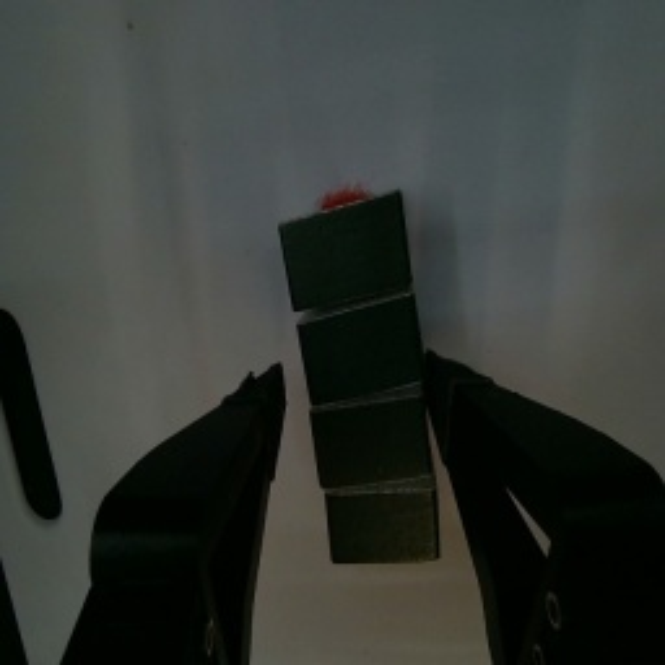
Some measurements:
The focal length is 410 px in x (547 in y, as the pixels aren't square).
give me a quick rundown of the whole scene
Dim view of a pale surface with four dark rectangular blocks lined up between two black gripper jaws. Something red and fuzzy peeks out past the far end of the blocks. A black rounded bar-like object is at the left edge.

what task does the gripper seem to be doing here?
It looks like it's lining up to grasp, or has just released, something from a set of dark blocks.

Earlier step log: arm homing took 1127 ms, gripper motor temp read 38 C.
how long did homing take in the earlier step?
Homing took 1127 ms.

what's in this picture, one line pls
Open black gripper jaws on either side of a slightly tilted line of four dark blocks on a pale surface, with a bit of red fuzz showing behind the far one.

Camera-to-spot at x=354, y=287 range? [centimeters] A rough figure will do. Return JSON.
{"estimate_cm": 12}

